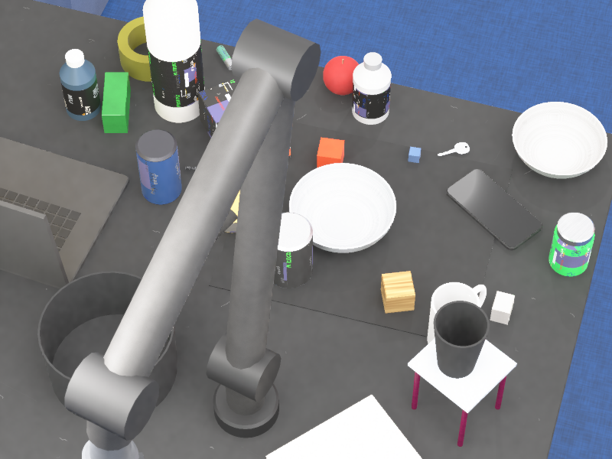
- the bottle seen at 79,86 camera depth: 2.66 metres
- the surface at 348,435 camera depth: 2.33 metres
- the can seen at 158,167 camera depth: 2.54 metres
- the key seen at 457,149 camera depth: 2.68 metres
